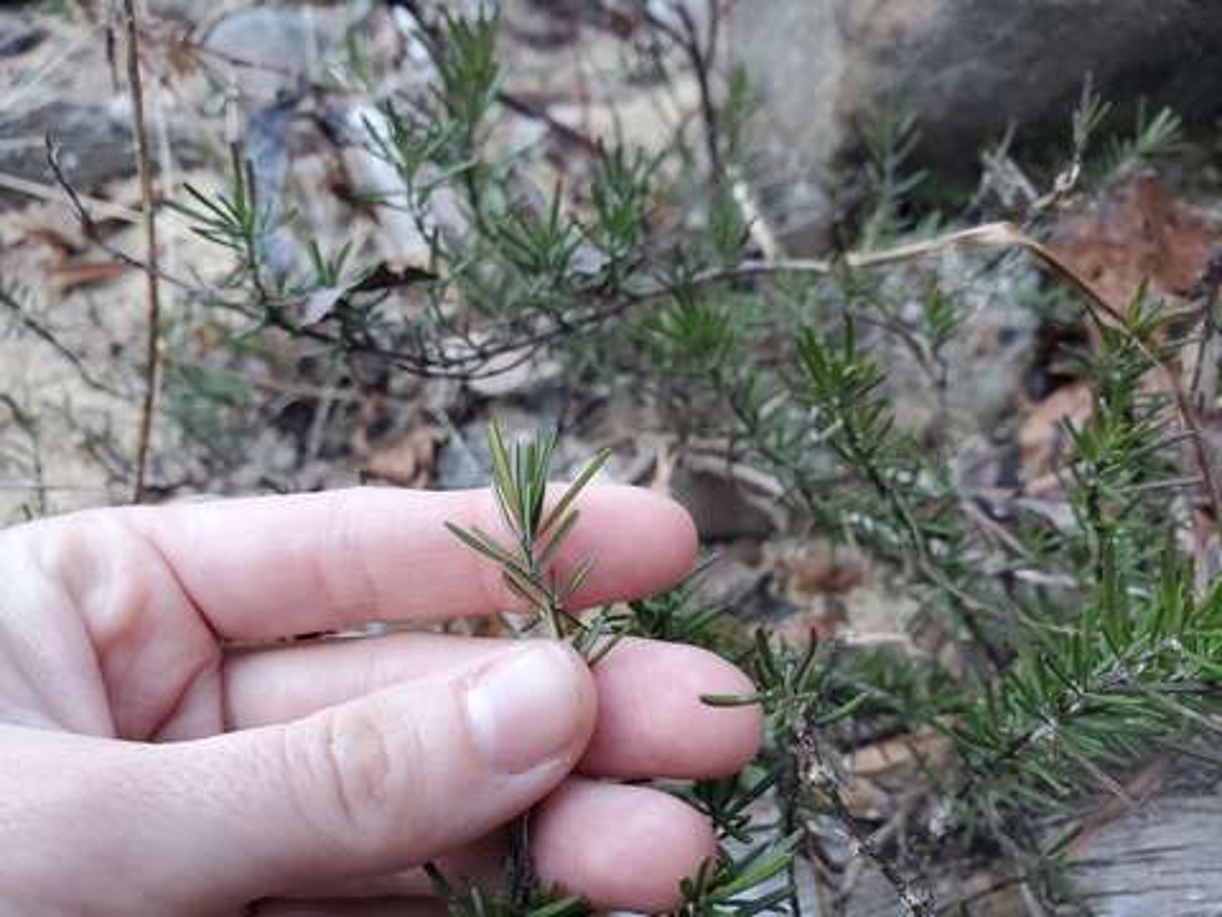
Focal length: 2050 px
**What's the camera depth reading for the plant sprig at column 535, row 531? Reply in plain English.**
27 cm, roughly.

